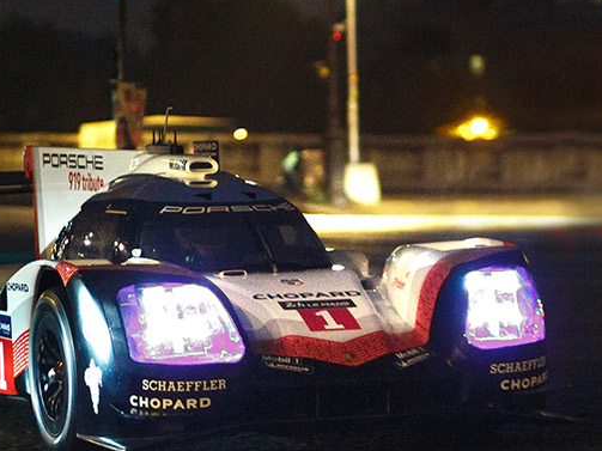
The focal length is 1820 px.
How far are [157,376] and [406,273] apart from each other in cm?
151

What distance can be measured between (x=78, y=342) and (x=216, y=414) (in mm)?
676

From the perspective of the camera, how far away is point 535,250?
23550mm

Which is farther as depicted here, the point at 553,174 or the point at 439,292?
the point at 553,174

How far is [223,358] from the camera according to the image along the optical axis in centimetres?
776

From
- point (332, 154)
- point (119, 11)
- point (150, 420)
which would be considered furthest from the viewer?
point (332, 154)

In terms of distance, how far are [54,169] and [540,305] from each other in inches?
128

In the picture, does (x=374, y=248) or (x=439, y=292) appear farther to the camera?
(x=374, y=248)

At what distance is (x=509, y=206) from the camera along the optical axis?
121ft

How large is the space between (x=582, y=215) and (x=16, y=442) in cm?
2775

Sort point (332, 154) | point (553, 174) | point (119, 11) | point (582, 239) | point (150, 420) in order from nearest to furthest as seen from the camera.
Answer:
point (150, 420)
point (119, 11)
point (582, 239)
point (332, 154)
point (553, 174)

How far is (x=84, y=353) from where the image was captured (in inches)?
307

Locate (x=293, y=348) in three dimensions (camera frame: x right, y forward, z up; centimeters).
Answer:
(-3, 793, -54)

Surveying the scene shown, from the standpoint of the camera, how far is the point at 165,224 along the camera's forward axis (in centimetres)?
881

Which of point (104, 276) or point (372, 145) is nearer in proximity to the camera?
point (104, 276)

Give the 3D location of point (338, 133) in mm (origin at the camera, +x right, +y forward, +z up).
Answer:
(738, 36016, 1831)

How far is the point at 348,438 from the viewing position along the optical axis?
8.57m

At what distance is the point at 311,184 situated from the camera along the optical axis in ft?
129

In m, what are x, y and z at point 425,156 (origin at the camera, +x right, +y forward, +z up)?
(3.07, 44.68, 1.71)

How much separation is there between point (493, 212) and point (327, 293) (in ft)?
91.8

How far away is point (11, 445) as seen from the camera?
8497 millimetres

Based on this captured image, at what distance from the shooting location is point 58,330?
26.5 feet

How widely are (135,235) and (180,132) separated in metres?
41.9
